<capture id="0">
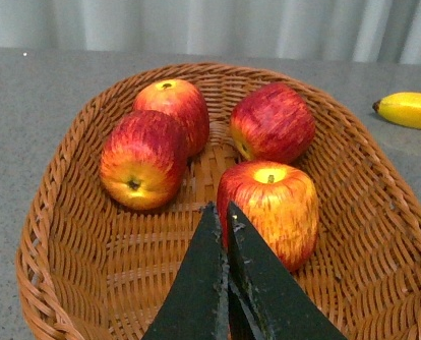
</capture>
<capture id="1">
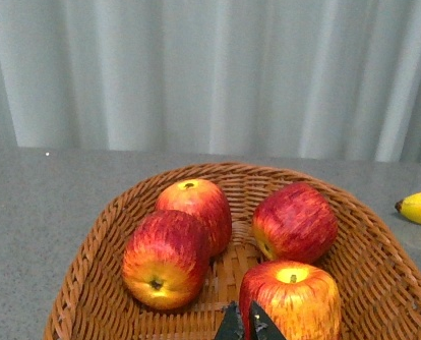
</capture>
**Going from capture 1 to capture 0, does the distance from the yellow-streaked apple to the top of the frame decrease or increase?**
decrease

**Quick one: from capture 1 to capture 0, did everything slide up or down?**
up

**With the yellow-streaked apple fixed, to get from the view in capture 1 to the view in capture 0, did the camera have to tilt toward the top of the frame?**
no

